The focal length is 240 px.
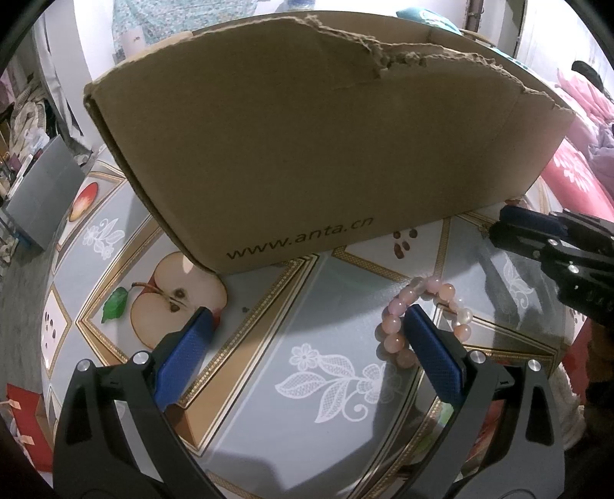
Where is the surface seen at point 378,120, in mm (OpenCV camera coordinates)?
(22, -39, 65)

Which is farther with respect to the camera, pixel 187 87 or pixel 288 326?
pixel 288 326

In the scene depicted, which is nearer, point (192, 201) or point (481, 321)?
point (192, 201)

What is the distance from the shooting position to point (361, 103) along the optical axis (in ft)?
0.19

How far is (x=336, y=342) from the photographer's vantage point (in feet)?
0.35

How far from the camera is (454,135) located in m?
0.08

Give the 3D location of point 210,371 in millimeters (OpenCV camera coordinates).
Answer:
(-50, 64, 98)

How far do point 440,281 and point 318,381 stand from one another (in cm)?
8.8

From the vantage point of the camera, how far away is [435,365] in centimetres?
7.1

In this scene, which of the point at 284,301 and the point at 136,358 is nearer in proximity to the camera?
the point at 136,358

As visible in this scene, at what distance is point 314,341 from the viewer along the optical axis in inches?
4.26

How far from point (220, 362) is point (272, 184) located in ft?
0.29

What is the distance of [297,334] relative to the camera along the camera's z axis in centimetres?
11.0

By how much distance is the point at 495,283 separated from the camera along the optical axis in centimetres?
12.0

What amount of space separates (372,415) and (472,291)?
93mm

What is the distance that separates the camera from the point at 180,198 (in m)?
0.07

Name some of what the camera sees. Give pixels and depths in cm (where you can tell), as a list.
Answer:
- pink bead bracelet (397, 307)
- patterned table (307, 384): 9.7 cm

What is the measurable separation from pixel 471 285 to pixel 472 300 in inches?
0.42
